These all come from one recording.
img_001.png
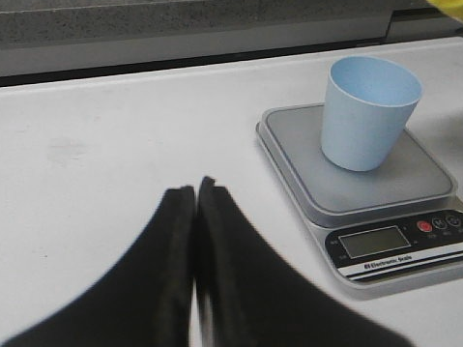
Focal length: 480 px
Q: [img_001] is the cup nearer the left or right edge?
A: Right
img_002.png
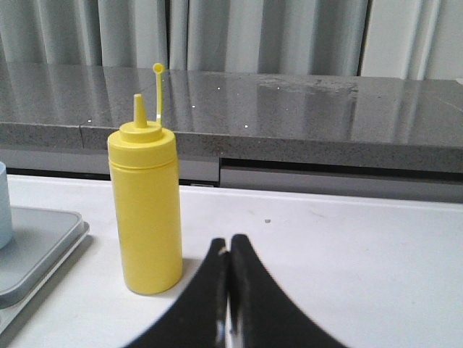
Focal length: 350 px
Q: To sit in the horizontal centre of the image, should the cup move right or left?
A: Right
